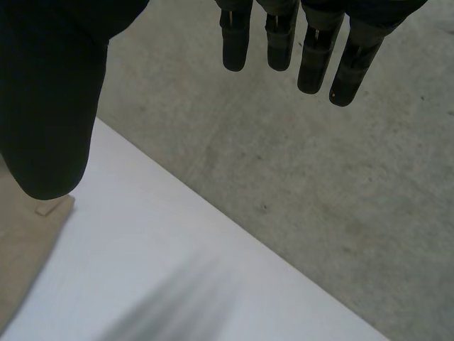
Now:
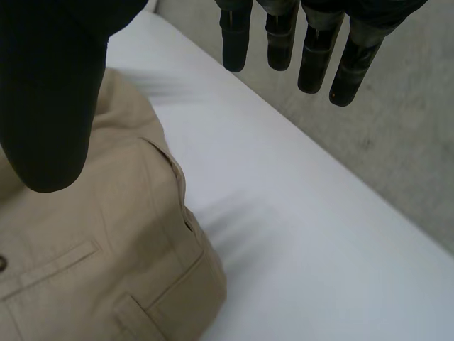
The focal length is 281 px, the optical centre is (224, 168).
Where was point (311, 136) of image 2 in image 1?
[214, 204]
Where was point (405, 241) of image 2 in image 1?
[306, 303]
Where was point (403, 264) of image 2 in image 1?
[306, 330]
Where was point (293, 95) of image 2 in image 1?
[193, 165]
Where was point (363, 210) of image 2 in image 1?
[266, 278]
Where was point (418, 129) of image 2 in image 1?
[303, 194]
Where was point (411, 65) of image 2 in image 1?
[290, 139]
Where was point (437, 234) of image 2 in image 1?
[331, 288]
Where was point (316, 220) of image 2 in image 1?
[219, 303]
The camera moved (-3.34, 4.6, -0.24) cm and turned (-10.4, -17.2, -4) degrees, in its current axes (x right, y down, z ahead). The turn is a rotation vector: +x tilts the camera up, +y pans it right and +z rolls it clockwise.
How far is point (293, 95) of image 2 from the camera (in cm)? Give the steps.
Match in image 1: (193, 165)
Lens distortion: small
Without the rotation = (193, 165) rotated by (10.4, 17.2, 4) degrees = (281, 113)
Disparity in y = 113 - 95 = 18 px
Pixels from centre = 113 - 168 = -55 px
Depth = (focal length * move down - pixels from centre * move ahead) / disparity = (281 * 4.6 - (-55) * (-0.24)) / 18 = (1292.6 - 13.2) / 18 = 1279.4 / 18 = 71.1 cm
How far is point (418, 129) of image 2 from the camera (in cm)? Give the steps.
Match in image 1: (303, 194)
Lens distortion: small
Without the rotation = (303, 194) rotated by (10.4, 17.2, 4) degrees = (405, 152)
Disparity in y = 152 - 129 = 23 px
Pixels from centre = 152 - 168 = -16 px
Depth = (focal length * move down - pixels from centre * move ahead) / disparity = (281 * 4.6 - (-16) * (-0.24)) / 23 = (1292.6 - 3.84) / 23 = 1288.76 / 23 = 56.0 cm
